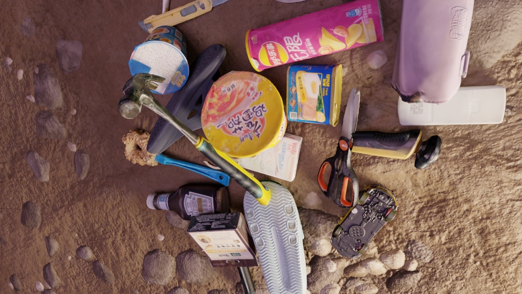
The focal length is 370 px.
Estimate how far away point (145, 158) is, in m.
0.775
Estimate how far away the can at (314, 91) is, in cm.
63.4
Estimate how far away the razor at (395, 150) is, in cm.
62.8
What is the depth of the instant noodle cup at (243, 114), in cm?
64.3
